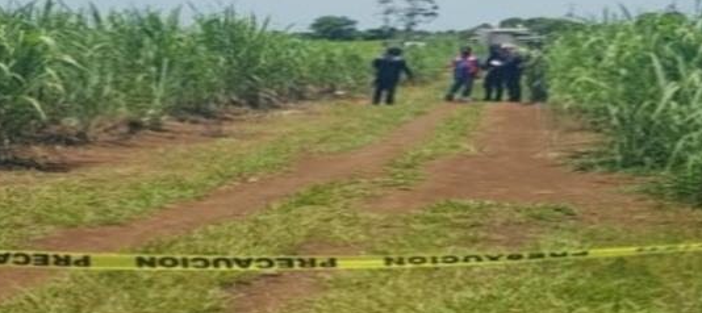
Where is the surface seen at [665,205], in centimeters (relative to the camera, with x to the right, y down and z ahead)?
(210, 33, 879)

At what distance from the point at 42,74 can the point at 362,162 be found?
290 cm

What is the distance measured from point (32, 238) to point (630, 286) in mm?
3407

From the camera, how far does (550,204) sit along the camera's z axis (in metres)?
8.93

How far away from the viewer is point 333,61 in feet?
95.7

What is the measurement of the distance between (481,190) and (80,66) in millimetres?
4906

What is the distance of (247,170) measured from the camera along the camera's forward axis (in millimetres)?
10915

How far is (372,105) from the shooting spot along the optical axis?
23.6 metres

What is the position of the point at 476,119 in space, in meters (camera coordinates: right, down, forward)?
(1.79, -0.54, 18.88)

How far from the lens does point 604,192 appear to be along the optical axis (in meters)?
9.82

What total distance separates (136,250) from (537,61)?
61.1ft

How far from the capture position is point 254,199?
9227mm

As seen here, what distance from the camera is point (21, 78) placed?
11.2 meters

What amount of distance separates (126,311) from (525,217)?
11.5 ft

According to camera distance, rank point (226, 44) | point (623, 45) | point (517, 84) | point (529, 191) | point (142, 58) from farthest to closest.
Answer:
1. point (517, 84)
2. point (226, 44)
3. point (142, 58)
4. point (623, 45)
5. point (529, 191)

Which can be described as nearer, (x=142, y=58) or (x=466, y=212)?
(x=466, y=212)

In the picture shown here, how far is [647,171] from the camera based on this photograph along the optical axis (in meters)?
10.5

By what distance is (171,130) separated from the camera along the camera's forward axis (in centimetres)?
1620

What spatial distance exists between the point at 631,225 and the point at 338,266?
274 cm

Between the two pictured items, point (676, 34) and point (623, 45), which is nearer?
point (676, 34)

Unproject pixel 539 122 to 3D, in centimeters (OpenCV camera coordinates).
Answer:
(265, -47, 1857)

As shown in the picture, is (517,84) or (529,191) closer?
(529,191)

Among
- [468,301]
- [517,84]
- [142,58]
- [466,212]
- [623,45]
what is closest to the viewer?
[468,301]
